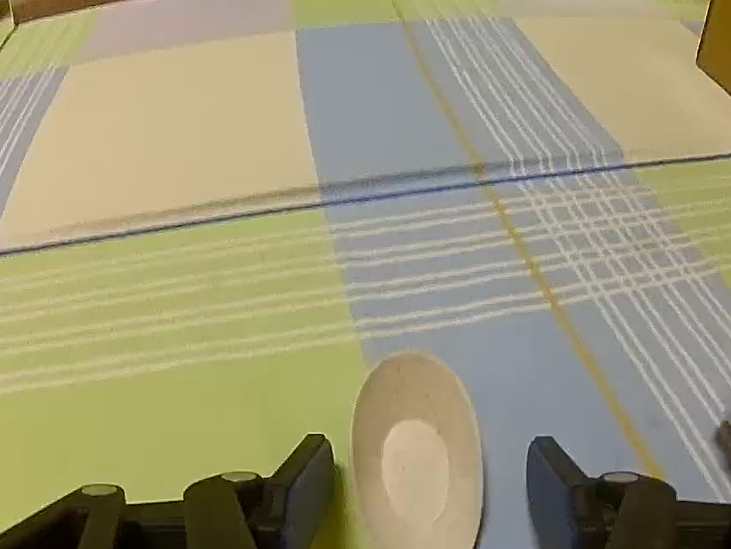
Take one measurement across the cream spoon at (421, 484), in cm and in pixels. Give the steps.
Physical size: about 3.2 cm
Edges: (354, 490), (484, 480)
Size in the image = sqrt((484 - 354)^2 + (490 - 480)^2) = 130 px
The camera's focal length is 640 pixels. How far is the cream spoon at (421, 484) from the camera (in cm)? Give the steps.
Depth = focal length * physical size / size in the image = 640 * 3.2 / 130 = 15.8 cm
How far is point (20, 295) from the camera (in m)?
0.207
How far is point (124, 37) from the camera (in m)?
0.359
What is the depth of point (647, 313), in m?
0.224
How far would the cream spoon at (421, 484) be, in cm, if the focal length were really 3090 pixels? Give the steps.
Depth = focal length * physical size / size in the image = 3090 * 3.2 / 130 = 76.1 cm
